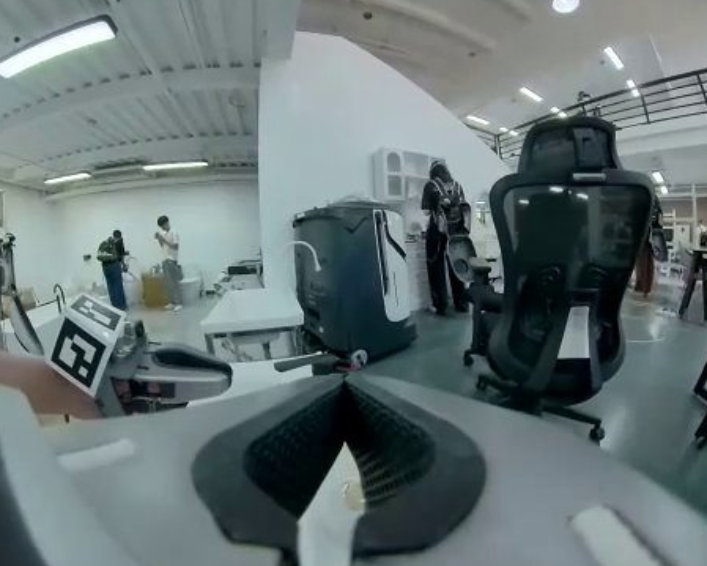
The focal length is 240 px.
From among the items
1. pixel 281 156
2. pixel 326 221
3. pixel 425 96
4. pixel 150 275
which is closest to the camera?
pixel 326 221

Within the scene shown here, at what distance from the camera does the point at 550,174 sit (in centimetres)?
47.0

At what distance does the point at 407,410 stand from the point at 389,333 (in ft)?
5.038

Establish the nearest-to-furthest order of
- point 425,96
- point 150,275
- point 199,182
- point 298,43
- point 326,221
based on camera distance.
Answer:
1. point 326,221
2. point 298,43
3. point 425,96
4. point 150,275
5. point 199,182

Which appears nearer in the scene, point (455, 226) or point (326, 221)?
point (326, 221)

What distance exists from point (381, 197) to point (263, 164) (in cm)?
141.7

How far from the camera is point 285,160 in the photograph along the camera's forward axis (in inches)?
63.77

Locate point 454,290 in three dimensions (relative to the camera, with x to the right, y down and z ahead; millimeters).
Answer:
(1042, 93, 2366)

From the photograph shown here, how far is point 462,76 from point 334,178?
19.969ft

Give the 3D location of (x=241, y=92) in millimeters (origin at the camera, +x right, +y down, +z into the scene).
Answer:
(-1244, -2093, 1994)

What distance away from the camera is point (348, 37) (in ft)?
12.407

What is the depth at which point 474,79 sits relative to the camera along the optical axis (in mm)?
4690

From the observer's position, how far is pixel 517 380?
0.653 metres

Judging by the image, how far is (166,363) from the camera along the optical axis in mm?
231

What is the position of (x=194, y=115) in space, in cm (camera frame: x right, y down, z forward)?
(-204.7, -210.1, 224.8)

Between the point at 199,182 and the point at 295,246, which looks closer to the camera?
the point at 295,246

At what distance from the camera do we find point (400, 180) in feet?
8.402

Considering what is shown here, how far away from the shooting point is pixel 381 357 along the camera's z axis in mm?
1629

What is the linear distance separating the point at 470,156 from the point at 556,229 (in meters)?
3.300

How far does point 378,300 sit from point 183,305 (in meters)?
3.912

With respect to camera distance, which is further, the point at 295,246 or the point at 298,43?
the point at 298,43

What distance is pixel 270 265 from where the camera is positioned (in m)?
1.711

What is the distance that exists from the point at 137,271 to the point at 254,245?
96.72 inches
